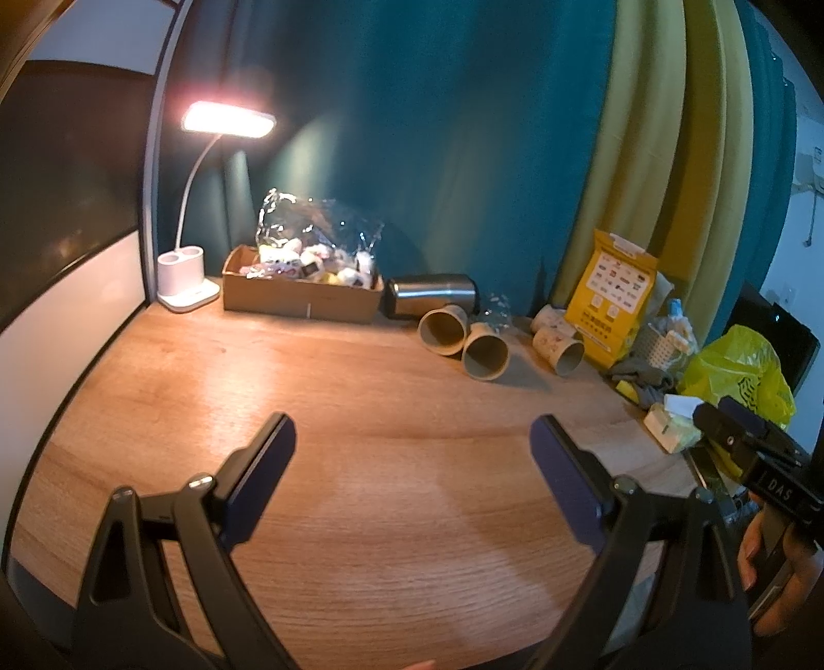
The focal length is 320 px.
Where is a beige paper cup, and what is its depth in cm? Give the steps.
Location: (484, 356)
Opposite edges: (464, 345), (509, 361)
Apparent size = sqrt((509 - 464)**2 + (361 - 345)**2) = 48 px
Physical size ~ 7.5 cm
Depth = focal length * physical size / apparent size = 320 * 7.5 / 48 = 50.0 cm
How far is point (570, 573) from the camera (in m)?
0.205
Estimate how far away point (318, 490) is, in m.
0.247
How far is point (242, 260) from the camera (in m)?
0.495
